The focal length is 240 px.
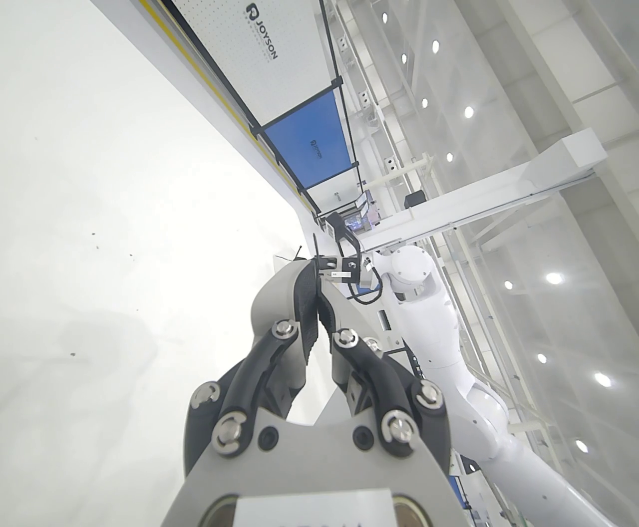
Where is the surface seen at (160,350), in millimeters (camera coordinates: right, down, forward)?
(-138, 63, 197)

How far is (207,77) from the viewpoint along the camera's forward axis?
1741mm

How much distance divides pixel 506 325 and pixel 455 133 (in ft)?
13.088

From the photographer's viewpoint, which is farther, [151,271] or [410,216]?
[410,216]

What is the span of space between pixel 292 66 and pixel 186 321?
2.438 m

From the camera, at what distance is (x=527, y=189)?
3.155 meters

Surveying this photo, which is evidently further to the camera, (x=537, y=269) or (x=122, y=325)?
(x=537, y=269)

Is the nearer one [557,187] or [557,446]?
[557,187]

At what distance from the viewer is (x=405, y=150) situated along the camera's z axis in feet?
16.999

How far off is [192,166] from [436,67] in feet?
19.213

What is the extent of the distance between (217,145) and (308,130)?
8.044 feet

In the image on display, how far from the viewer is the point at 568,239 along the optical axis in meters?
3.124

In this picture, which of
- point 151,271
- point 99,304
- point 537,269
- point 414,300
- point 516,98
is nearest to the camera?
point 99,304

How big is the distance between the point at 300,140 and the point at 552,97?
3.179 m

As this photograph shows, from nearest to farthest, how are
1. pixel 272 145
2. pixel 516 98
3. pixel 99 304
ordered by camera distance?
pixel 99 304 → pixel 272 145 → pixel 516 98

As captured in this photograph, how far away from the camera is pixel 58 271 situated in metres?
0.148

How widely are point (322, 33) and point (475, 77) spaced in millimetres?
3208

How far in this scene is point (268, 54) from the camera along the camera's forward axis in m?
1.752

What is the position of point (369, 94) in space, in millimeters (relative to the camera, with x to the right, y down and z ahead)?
(1136, -4014, 4874)

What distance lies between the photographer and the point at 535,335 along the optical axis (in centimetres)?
407.4

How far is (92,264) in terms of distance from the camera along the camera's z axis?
16.9 centimetres

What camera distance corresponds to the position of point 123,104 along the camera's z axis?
24.0 cm

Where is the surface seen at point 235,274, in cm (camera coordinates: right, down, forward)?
(-12.4, -0.5, 34.2)
